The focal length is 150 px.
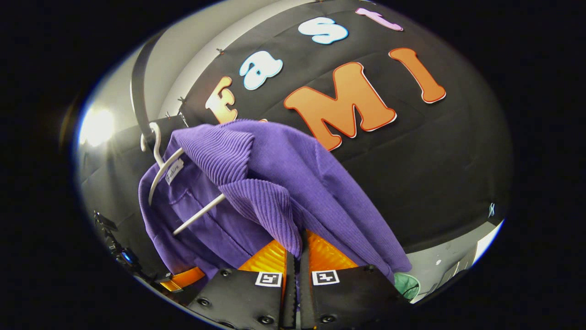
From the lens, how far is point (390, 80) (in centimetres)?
38.8

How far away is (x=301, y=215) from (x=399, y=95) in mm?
619

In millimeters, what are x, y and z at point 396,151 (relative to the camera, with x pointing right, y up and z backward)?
(427, 80, -506)

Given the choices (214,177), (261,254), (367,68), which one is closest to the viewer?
(261,254)

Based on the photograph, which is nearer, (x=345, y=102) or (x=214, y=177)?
(x=214, y=177)

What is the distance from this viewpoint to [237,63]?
20.86 inches

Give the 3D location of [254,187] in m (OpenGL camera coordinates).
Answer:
(-0.031, -0.017, -0.111)

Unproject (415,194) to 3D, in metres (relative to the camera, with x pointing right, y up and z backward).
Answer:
(0.609, -0.146, -0.543)

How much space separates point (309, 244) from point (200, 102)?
986mm

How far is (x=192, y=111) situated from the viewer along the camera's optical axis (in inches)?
28.94

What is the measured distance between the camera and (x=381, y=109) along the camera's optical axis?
0.46 metres

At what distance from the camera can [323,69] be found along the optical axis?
1.495 ft

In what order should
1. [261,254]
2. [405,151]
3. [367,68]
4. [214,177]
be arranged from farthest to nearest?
[405,151] > [367,68] > [214,177] > [261,254]

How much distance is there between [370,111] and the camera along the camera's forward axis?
47.6 cm

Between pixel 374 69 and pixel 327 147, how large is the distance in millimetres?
439

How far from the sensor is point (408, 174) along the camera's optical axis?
1.718ft

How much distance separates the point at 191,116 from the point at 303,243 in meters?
1.06

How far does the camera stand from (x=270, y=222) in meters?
0.11

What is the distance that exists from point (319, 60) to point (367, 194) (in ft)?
2.35

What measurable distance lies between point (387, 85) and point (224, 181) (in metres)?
0.64

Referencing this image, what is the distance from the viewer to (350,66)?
0.42 meters

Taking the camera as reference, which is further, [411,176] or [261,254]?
[411,176]

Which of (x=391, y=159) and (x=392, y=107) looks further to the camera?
(x=391, y=159)
